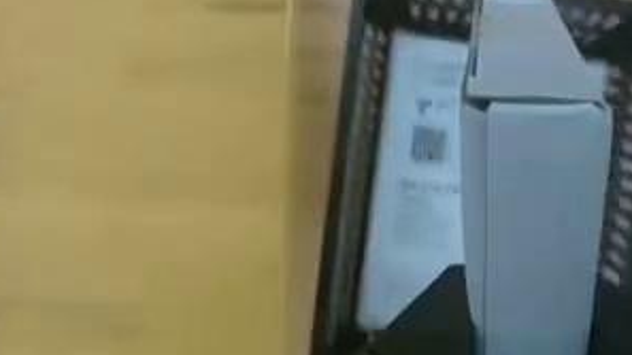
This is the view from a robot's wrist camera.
Q: What is the depth value of the surface at (294, 83)?
A: 11.2 inches
Q: For this image, determine the depth of the surface at (171, 181).
A: 11.7 inches
Q: Which is nearest the camera out of the surface at (290, 86) and the surface at (539, 107)?
A: The surface at (539, 107)
Q: Is the surface at (233, 319) at a shallower depth than the surface at (584, 298)? Write 1 for yes and 0 for no.
A: 0
Q: Say the depth of the flat white box at (524, 190).
A: 2.9 inches
Q: Could you estimate how far the surface at (481, 307) is from the camera?
A: 3.1 inches
Q: If you measured straight from the surface at (539, 107) to the flat white box at (524, 190) with a ruler, what would you get?
A: 0.4 inches
